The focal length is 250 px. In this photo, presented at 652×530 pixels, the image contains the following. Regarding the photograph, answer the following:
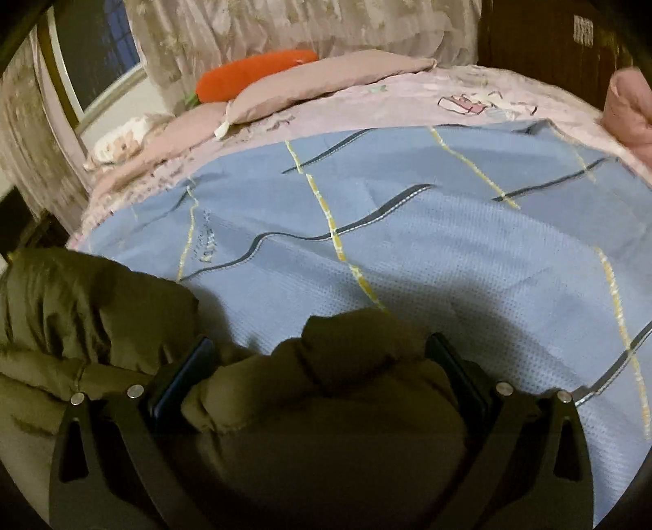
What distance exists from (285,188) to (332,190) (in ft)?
0.166

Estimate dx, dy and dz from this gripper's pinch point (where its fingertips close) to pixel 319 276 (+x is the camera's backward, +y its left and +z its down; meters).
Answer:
(-0.013, 0.003, -0.031)

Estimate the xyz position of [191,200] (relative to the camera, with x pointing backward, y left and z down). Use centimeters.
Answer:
(-28.2, 16.8, -8.4)

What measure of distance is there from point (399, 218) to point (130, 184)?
861 mm

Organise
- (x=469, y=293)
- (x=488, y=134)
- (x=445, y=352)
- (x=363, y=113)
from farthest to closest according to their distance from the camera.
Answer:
(x=363, y=113)
(x=488, y=134)
(x=469, y=293)
(x=445, y=352)

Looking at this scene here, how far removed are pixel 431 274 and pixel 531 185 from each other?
0.139 metres

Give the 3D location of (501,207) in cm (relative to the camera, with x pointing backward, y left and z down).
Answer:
(-13.6, -12.0, -3.9)

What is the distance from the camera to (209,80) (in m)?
0.709

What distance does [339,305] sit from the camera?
125mm

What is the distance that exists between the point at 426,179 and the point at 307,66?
0.767m

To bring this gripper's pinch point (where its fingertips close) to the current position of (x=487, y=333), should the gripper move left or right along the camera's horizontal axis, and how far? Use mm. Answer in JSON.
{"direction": "right", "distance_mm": 73}

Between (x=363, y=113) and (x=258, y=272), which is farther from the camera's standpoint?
(x=363, y=113)

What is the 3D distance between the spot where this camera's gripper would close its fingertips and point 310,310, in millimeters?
16

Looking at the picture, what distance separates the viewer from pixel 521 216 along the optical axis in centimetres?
12.7

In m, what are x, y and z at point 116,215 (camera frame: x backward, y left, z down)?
(-0.362, 0.405, -0.100)

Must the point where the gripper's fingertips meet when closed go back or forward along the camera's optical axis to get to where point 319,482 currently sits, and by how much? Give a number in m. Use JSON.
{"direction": "back", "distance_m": 0.087}

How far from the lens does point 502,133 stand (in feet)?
0.706

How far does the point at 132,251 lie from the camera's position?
10.14 inches

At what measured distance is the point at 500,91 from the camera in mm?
369

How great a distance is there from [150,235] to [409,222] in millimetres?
298

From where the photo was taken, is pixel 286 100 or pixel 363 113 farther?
pixel 286 100

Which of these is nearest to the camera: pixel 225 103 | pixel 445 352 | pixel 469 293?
pixel 445 352

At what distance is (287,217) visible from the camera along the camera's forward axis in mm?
193

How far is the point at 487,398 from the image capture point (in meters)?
0.059

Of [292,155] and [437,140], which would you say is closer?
[437,140]

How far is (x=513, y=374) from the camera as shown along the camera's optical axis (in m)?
0.076

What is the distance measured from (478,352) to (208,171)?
377mm
